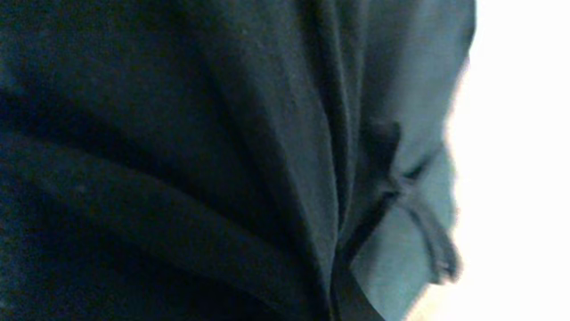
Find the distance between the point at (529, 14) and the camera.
Around 268 mm.
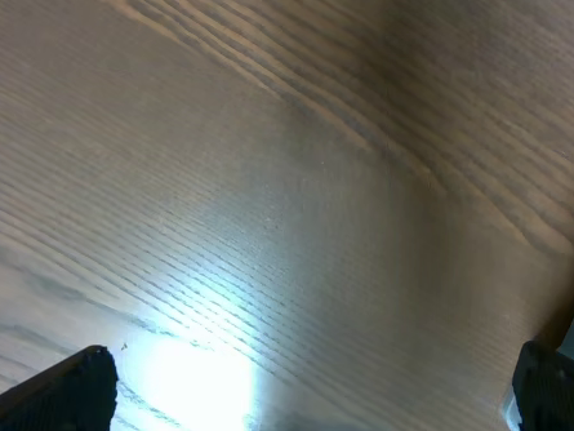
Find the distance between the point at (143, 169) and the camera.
Around 301 mm.
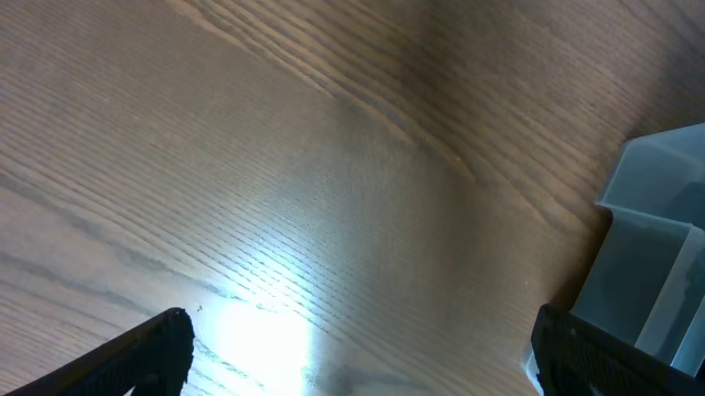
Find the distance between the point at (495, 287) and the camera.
Around 321 mm.
